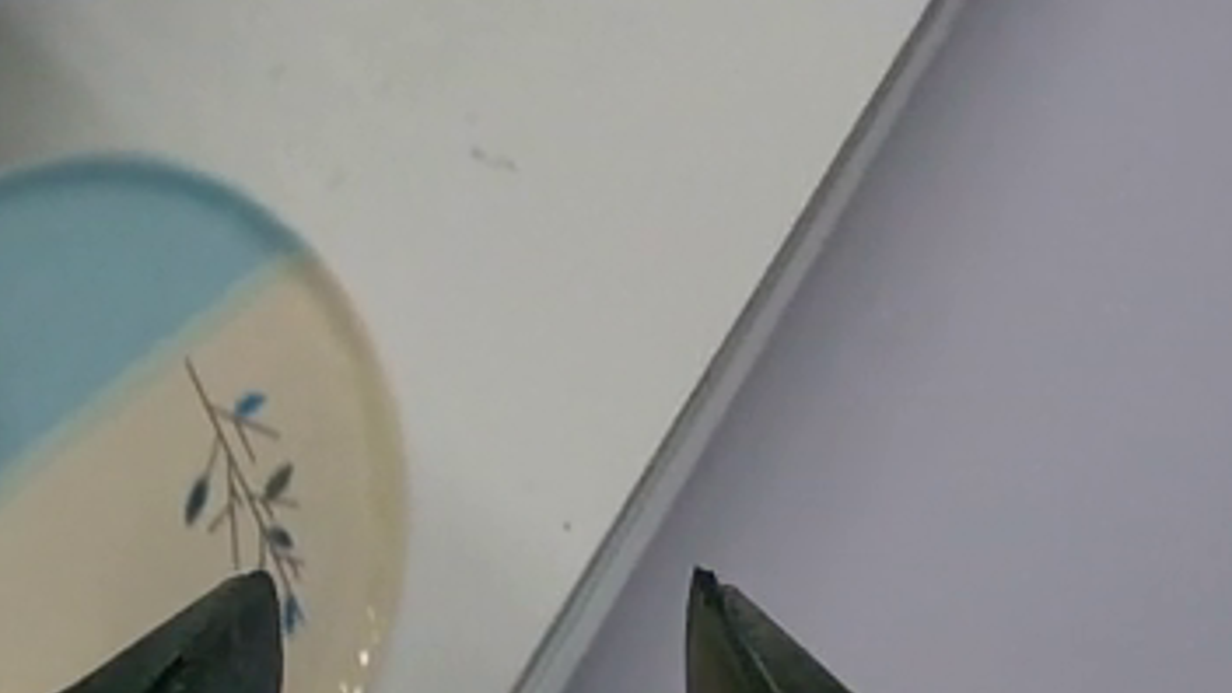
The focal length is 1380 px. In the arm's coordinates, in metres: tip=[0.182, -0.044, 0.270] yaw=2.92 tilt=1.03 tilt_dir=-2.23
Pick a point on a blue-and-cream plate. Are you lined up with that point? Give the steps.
Blue-and-cream plate: pixel (176, 397)
Going straight down, the gripper lands at: (6, 531)
Offset right in the picture ≈ 0.050 m
Offset up in the picture ≈ 0.034 m
Picture right, in the arm's axes = (cos(yaw), sin(yaw)) = (cos(2.92), sin(2.92)) = (-0.976, 0.220)
Picture up, in the arm's axes = (-sin(yaw), cos(yaw)) = (-0.220, -0.976)
Move = offset right × picture right + offset up × picture up = 0.050 × (-0.976, 0.220) + 0.034 × (-0.220, -0.976) = (-0.056, -0.022) m
Target = tip + move = (0.182, -0.044) + (-0.056, -0.022) = (0.126, -0.066) m
Distance to move = √((-0.056)² + (-0.022)²) = 0.060 m
Lined up (within 0.02 m)? 0.060 ≥ 0.02, so no
